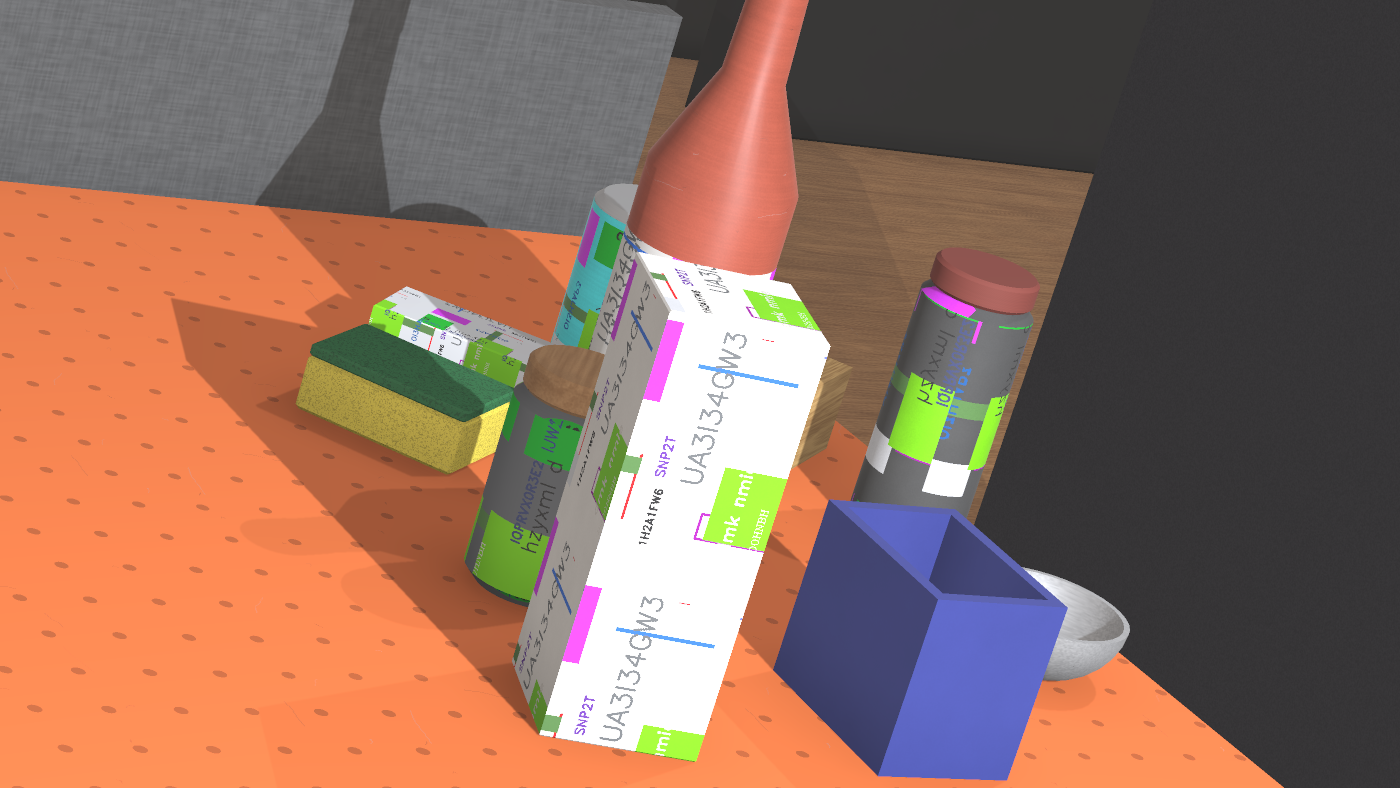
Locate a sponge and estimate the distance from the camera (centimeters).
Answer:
(404, 398), 197.3 centimeters

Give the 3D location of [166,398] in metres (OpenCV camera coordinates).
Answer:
(-0.262, 0.002, 1.959)

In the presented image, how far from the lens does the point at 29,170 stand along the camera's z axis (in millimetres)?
2215

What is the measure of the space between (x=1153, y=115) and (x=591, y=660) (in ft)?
3.165

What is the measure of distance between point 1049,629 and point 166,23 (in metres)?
0.696

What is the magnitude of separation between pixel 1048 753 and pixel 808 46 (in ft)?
10.782

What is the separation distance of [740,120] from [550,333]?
358 millimetres

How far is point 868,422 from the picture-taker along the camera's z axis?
13.715 ft

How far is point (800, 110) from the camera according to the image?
513.3cm

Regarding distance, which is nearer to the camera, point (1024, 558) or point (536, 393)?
point (536, 393)

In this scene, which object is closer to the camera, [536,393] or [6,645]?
[6,645]

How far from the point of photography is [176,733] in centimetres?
161.8

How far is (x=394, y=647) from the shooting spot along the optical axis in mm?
1761

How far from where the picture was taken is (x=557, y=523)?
175.4 centimetres

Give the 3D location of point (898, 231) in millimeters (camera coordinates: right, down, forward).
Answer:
(244, -199, 4892)

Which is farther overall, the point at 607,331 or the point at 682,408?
the point at 607,331

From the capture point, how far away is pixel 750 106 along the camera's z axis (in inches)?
74.52

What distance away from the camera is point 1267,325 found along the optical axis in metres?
2.465

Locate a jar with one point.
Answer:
(949, 383)
